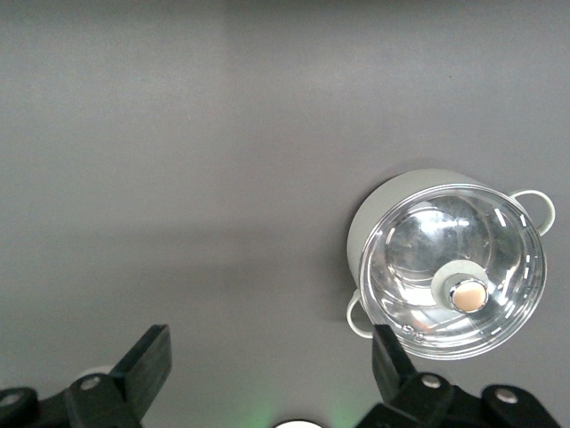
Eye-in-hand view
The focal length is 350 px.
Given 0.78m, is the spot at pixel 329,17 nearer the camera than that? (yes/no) yes
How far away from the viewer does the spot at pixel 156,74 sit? approximately 52.9cm
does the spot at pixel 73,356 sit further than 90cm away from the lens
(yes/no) no
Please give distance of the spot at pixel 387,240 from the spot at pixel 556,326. approximately 36.3cm
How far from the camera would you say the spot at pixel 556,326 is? approximately 60.7cm
